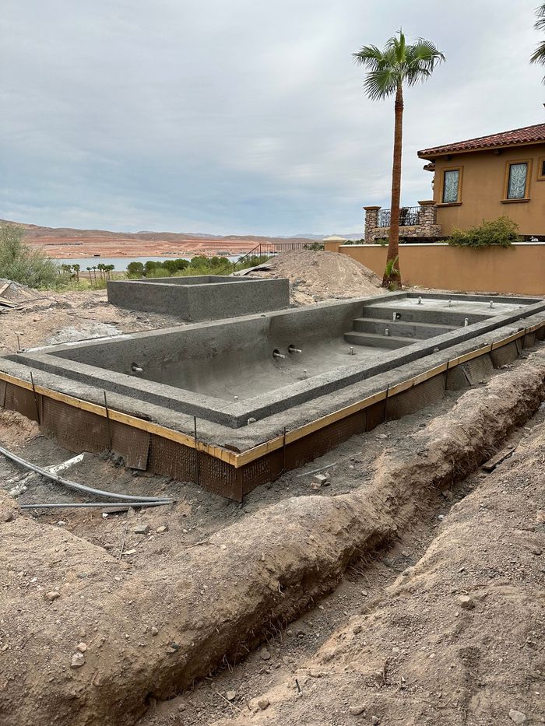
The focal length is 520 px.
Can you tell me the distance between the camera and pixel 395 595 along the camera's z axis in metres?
3.03

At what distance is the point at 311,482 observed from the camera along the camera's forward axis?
14.5 feet

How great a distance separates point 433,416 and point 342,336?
540 cm

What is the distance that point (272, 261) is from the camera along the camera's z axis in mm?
18672

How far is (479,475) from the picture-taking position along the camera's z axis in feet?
17.1

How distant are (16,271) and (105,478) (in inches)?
520

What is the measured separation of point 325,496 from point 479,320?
729 cm

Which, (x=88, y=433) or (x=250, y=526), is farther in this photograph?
(x=88, y=433)

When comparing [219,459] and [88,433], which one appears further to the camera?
[88,433]

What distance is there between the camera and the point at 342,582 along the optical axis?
140 inches

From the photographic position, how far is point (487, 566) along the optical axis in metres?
2.92

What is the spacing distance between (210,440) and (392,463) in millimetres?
1650

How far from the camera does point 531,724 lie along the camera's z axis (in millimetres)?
1919

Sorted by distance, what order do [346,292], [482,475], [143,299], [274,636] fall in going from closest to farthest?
[274,636]
[482,475]
[143,299]
[346,292]

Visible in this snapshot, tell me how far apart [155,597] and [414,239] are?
22.6m

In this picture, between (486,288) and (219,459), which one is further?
(486,288)

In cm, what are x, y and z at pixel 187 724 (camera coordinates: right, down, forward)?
(-41, 175, 252)

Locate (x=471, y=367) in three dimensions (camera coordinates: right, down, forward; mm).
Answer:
(2843, 67, 7441)

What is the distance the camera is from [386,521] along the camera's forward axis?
13.3 feet

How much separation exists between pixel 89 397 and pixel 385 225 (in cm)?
2134

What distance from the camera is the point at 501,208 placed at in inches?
840

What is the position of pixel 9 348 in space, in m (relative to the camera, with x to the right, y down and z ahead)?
(-4.30, -0.23, 8.52)

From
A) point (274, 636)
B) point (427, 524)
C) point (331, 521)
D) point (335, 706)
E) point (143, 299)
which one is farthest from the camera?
point (143, 299)
